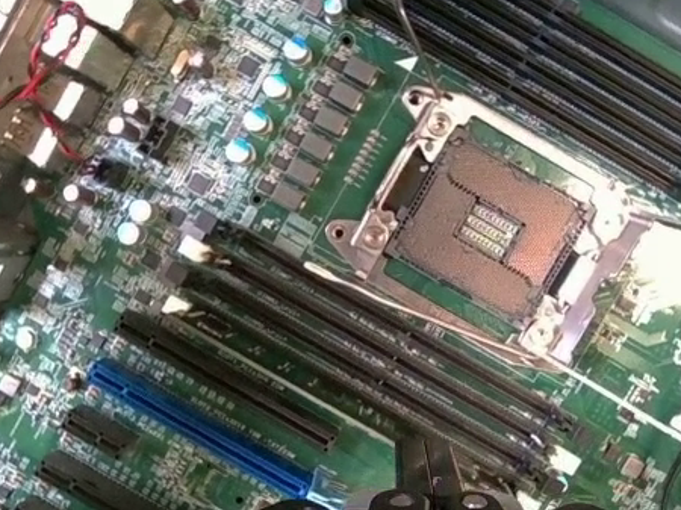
The camera sees pixel (194,321) at a depth of 22.2cm.
Straight-line distance, pixel (298,43) to pixel (46,338): 14.4cm.
The segment joining pixel (377,480) and pixel (363,44) has a length of 16.1cm.
Pixel (377,480) appears at a camera distance of 21.9cm.
